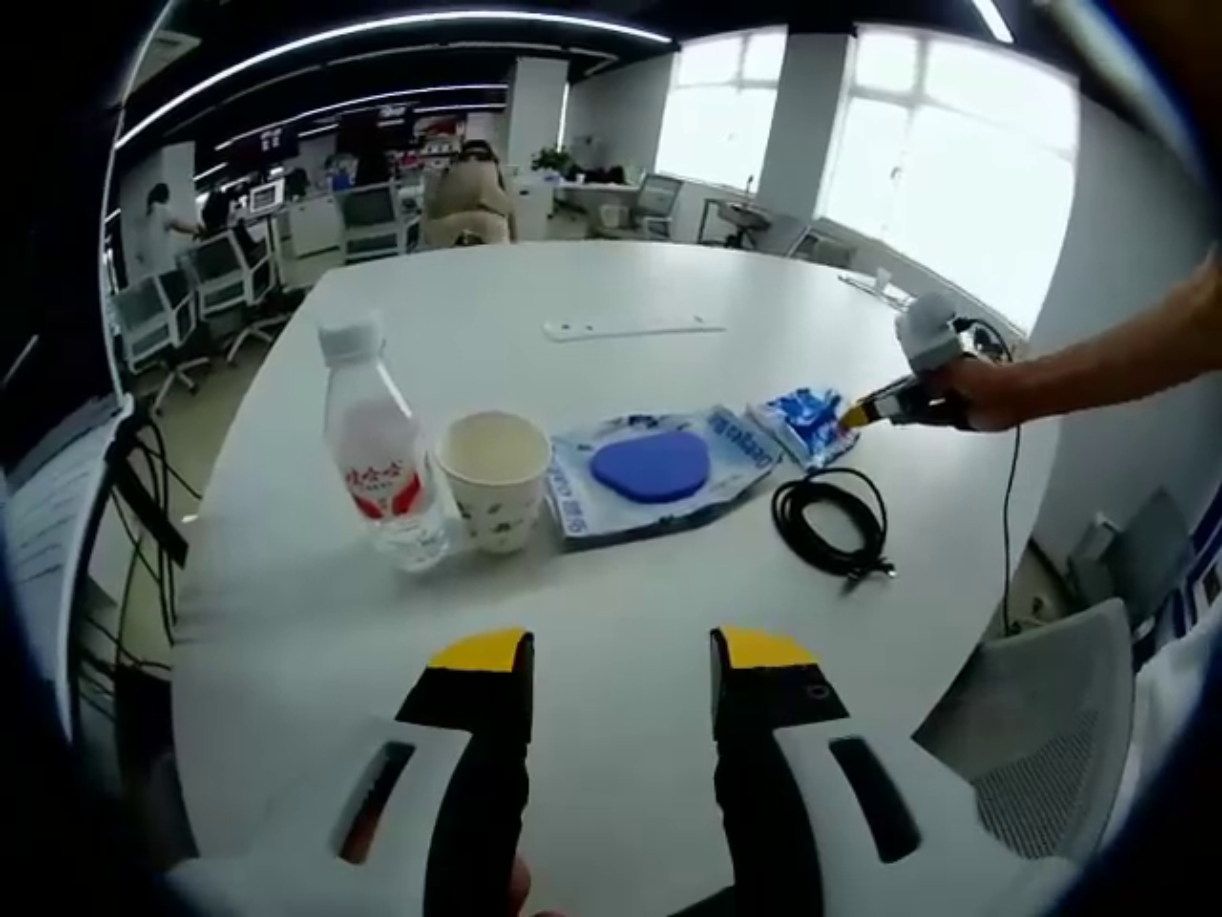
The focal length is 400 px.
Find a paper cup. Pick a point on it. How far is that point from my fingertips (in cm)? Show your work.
Where the fingertips would meet: at (615, 610), depth ≈ 12.4 cm
Paper cup: at (493, 457), depth ≈ 25.7 cm
Ahead = object depth − fingertip depth = 25.7 − 12.4 = 13.3 cm
Right of the fingertips ≈ -8.3 cm
Down from the fingertips ≈ -4.9 cm
Distance = √(ahead² + right² + down²) = √(13.3² + (-8.3)² + (-4.9)²) = 16.4 cm
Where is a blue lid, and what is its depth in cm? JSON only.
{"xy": [663, 467], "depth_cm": 33.9}
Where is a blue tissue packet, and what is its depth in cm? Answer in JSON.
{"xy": [596, 516], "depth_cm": 29.3}
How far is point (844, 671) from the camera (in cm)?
22.0
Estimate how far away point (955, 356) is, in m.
0.28
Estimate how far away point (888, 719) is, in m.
0.19
